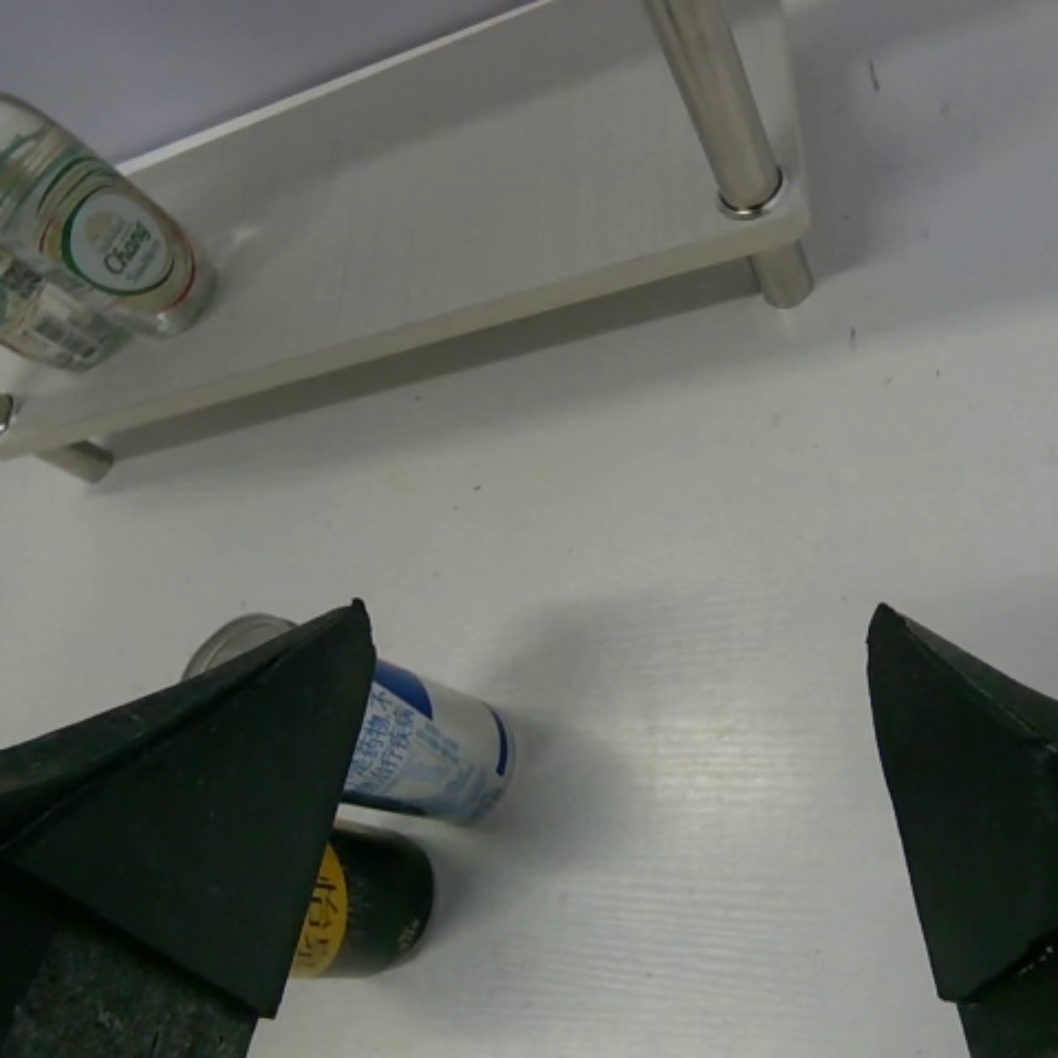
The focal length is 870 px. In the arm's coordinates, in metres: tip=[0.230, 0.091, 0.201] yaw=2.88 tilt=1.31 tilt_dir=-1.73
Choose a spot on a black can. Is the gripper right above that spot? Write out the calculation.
Black can: at (371, 902)
Where the gripper would land: (844, 779)
Error right in the image ≈ -0.173 m
Error up in the image ≈ -0.043 m
Image right, in the arm's axes = (cos(yaw), sin(yaw)) = (cos(2.88), sin(2.88)) = (-0.966, 0.259)
Image up, in the arm's axes = (-sin(yaw), cos(yaw)) = (-0.259, -0.966)
Move = error right * image right + error up * image up = -0.173 * (-0.966, 0.259) + (-0.043) * (-0.259, -0.966) = (0.178, -0.003) m
New position = tip + move = (0.230, 0.091) + (0.178, -0.003) = (0.408, 0.088) m
Length of the move = sqrt(0.178^2 + (-0.003)^2) = 0.178 m
Lined up (within 0.02 m)? 0.178 >= 0.02, so no
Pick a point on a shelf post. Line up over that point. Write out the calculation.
Shelf post: at (713, 120)
Where the gripper would land: (844, 779)
Error right in the image ≈ -0.006 m
Error up in the image ≈ 0.220 m
Image right, in the arm's axes = (cos(yaw), sin(yaw)) = (cos(2.88), sin(2.88)) = (-0.966, 0.259)
Image up, in the arm's axes = (-sin(yaw), cos(yaw)) = (-0.259, -0.966)
Move = error right * image right + error up * image up = -0.006 * (-0.966, 0.259) + 0.220 * (-0.259, -0.966) = (-0.051, -0.214) m
New position = tip + move = (0.230, 0.091) + (-0.051, -0.214) = (0.179, -0.123) m
Length of the move = sqrt((-0.051)^2 + (-0.214)^2) = 0.220 m
Lined up to begin with (within 0.02 m)? 0.220 >= 0.02, so no
